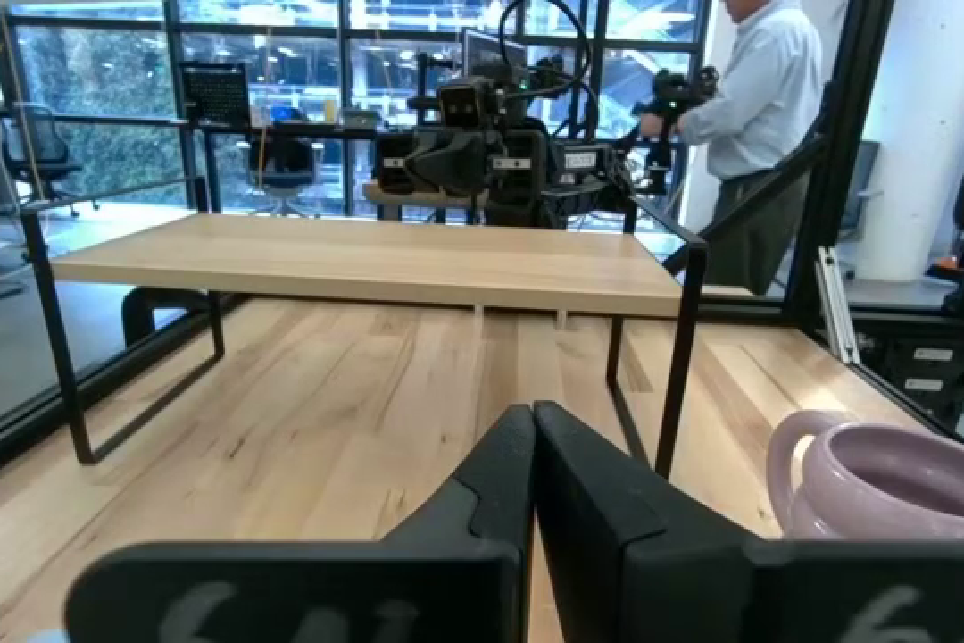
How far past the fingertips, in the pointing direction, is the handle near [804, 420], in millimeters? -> 194
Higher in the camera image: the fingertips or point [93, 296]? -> point [93, 296]
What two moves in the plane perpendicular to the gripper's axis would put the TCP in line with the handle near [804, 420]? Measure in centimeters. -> right by 17.6 and down by 10.6
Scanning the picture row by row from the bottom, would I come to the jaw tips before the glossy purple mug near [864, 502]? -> no
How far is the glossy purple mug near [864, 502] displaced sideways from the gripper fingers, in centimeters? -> right by 14.8
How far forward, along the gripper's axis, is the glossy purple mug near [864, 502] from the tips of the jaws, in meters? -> 0.099
